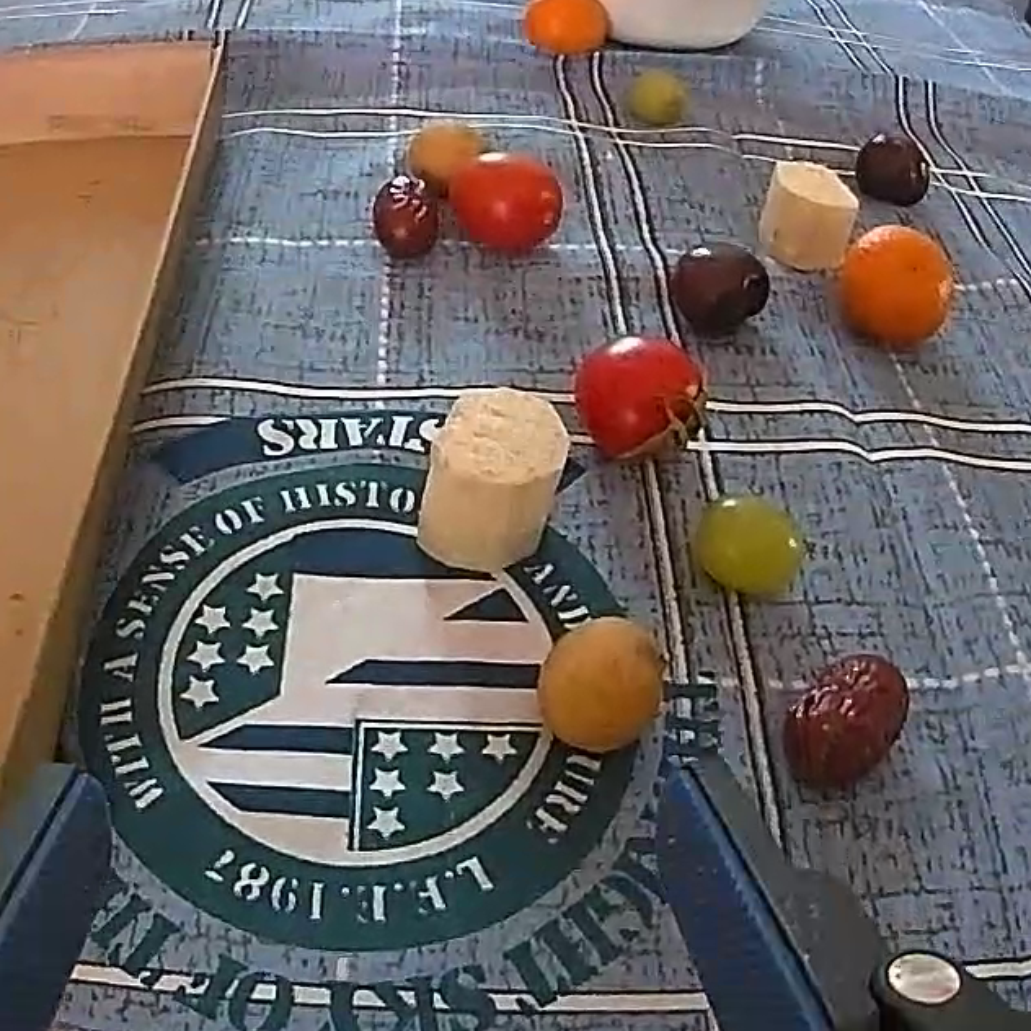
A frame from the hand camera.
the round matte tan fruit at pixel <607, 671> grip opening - 0.9 inches
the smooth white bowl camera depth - 14.9 inches
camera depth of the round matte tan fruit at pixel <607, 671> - 7.4 inches
